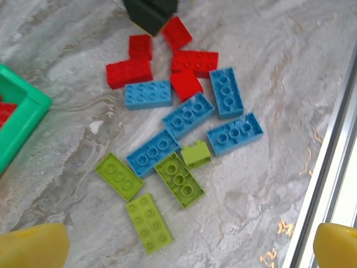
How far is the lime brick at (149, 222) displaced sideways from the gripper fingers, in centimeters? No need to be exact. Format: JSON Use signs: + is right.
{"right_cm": -5}
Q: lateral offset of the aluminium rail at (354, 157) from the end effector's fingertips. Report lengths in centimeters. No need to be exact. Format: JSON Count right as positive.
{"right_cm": 20}
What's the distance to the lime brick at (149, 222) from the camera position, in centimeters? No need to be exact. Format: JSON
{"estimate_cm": 29}
